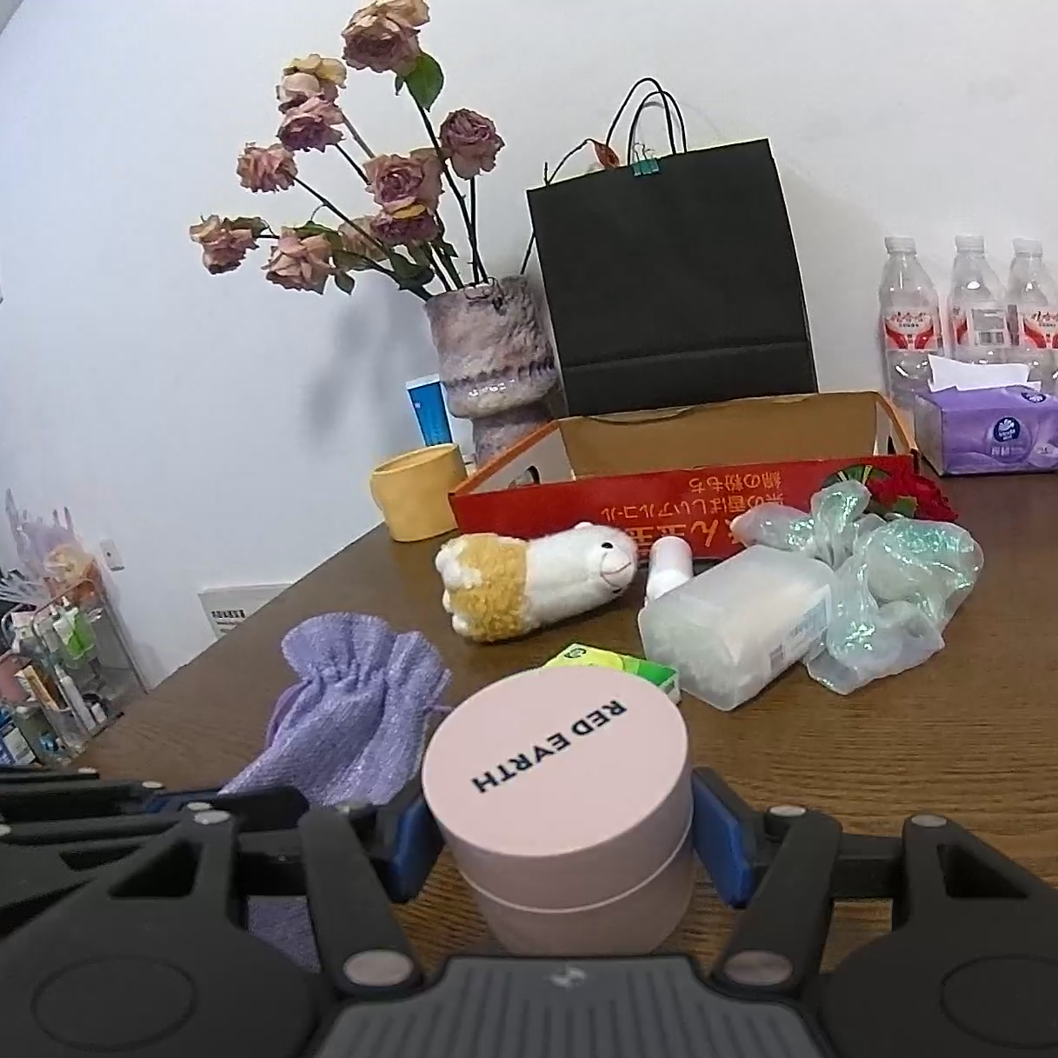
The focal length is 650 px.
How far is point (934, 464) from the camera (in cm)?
51.0
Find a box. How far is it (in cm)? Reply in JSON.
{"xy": [997, 428], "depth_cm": 45.7}
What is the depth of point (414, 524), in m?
0.631
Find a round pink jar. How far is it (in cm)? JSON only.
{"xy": [558, 777], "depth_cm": 11.3}
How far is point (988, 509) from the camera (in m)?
0.422
